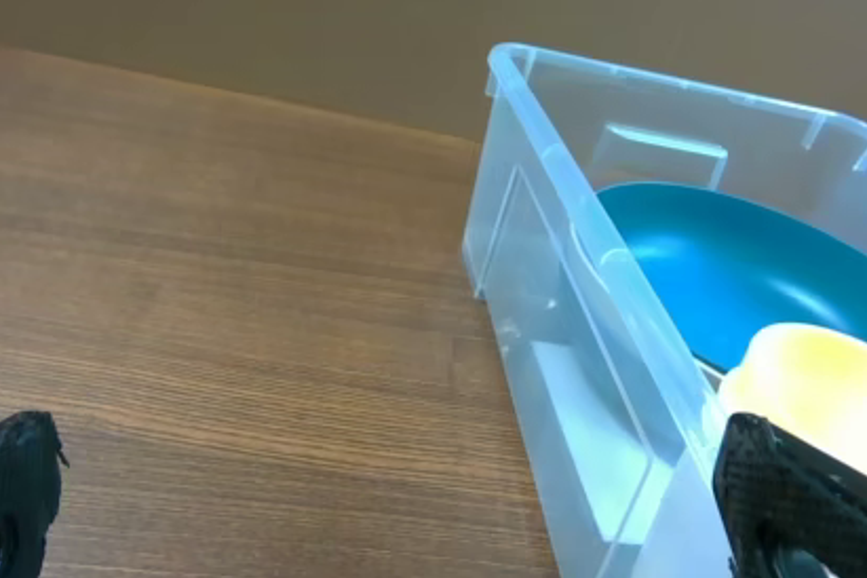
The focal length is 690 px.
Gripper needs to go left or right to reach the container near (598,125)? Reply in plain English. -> To center on the container, the arm must translate right.
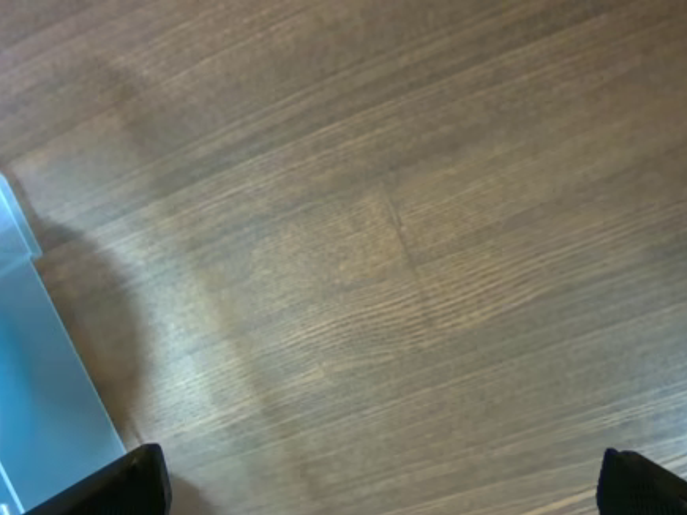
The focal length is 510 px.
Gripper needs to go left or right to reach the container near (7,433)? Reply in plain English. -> To center on the container, the arm must translate left.
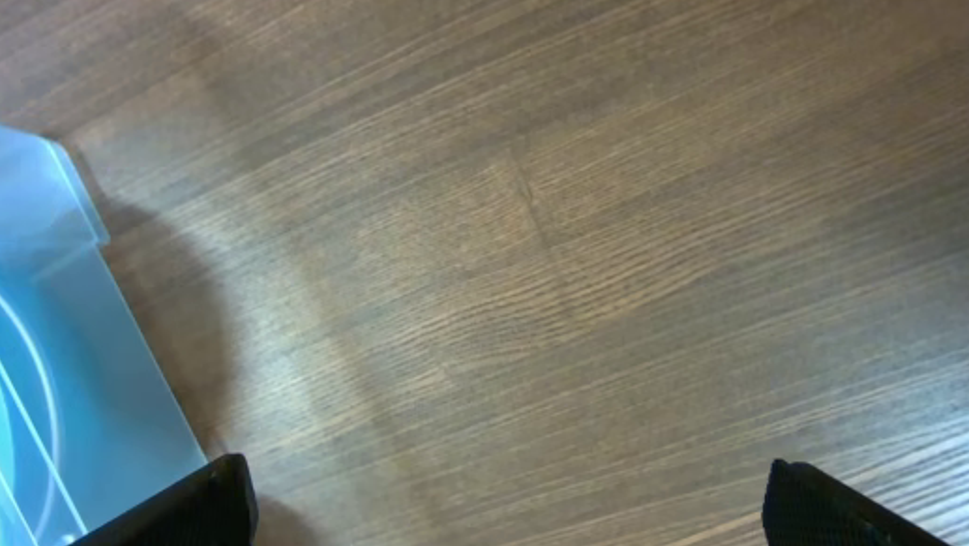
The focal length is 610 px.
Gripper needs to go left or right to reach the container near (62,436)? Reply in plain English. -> To center on the container, the arm must translate left.
